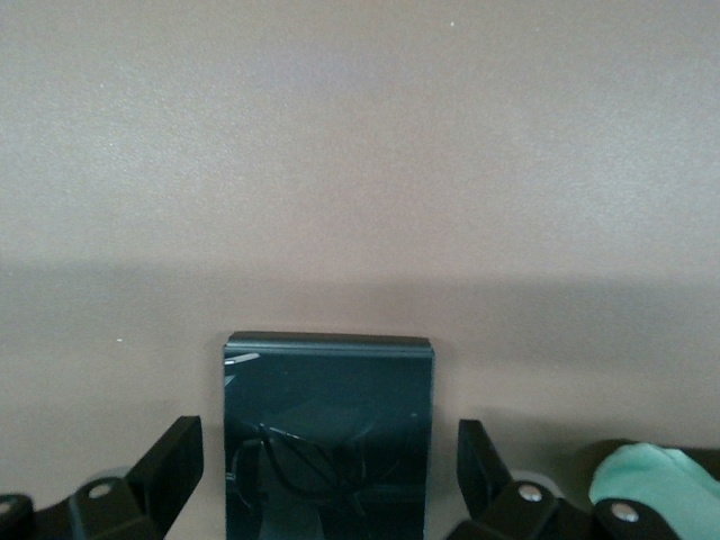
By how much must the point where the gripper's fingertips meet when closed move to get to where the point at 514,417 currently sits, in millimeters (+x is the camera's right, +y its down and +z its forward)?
(69, -4, 2)

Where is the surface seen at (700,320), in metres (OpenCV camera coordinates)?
(0.126, 0.018, 0.161)

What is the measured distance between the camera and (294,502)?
6.20 inches

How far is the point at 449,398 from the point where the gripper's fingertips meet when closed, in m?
0.045

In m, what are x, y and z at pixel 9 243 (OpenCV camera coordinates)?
(-0.131, -0.010, 0.160)

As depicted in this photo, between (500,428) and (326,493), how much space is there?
0.228 ft

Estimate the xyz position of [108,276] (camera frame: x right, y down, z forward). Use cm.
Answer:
(-9.5, 0.2, 16.1)

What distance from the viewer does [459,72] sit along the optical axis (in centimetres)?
15.3

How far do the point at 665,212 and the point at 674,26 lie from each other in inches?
2.54

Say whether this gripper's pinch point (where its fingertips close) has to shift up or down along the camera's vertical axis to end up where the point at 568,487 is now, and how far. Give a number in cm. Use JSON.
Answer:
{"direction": "down", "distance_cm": 2.5}

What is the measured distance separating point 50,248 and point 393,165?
131 millimetres

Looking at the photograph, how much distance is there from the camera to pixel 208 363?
0.164 metres

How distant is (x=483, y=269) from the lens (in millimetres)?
160

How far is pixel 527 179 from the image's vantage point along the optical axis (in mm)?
157

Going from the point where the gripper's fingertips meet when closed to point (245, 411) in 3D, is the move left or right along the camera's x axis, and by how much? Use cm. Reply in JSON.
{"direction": "left", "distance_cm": 3.1}

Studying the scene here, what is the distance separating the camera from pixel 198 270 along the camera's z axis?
16.1cm

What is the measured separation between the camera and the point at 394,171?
15.7cm

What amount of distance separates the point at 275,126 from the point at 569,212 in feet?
0.364

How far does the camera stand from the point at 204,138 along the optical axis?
0.512 ft

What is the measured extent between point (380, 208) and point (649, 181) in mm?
98

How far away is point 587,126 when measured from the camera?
0.508 feet

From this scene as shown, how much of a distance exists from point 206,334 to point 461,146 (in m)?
0.117
